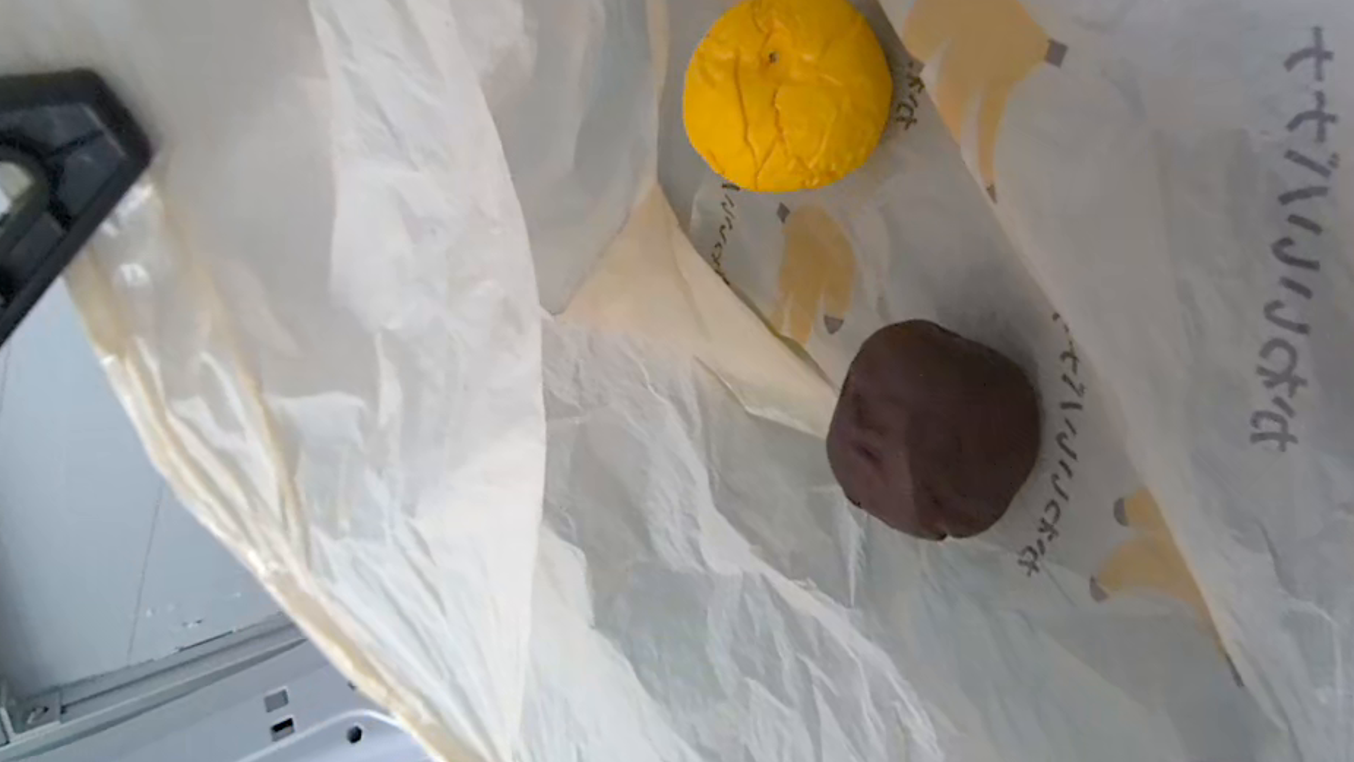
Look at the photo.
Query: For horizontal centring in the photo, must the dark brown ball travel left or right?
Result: left
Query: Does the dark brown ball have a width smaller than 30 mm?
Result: no
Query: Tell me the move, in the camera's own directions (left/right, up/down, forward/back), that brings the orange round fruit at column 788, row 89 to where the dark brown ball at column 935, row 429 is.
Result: right 40 mm, down 95 mm, back 15 mm
